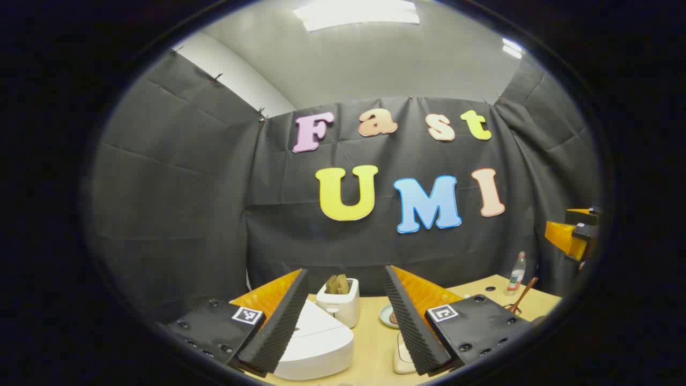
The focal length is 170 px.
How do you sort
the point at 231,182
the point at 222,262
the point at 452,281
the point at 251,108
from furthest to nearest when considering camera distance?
1. the point at 251,108
2. the point at 231,182
3. the point at 222,262
4. the point at 452,281

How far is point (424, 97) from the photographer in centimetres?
100.4

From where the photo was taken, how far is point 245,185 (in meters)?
1.13

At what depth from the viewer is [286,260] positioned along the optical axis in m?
0.95

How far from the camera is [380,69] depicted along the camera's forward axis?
1.73 m

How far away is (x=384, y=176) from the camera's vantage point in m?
0.95

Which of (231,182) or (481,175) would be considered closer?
(481,175)

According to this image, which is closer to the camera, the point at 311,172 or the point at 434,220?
the point at 434,220

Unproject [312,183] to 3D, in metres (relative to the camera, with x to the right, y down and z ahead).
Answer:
(-0.192, -0.086, 1.043)

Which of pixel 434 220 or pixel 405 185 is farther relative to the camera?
pixel 405 185

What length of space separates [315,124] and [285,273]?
120.8cm

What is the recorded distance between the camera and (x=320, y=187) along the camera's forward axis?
1.02m

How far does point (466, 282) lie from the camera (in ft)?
2.19

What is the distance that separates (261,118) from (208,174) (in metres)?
0.86

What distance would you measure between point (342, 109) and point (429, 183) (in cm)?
87.2

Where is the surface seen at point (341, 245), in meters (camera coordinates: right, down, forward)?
(-0.015, 0.315, 0.913)

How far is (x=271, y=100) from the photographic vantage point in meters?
2.17

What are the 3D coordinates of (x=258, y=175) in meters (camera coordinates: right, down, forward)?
(-0.647, -0.174, 1.169)

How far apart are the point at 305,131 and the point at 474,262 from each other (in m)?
1.50

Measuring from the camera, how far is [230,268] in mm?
845

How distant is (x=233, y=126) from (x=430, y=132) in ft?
4.63

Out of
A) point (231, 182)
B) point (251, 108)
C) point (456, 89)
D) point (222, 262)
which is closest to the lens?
point (222, 262)

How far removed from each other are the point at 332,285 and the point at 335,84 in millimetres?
2890
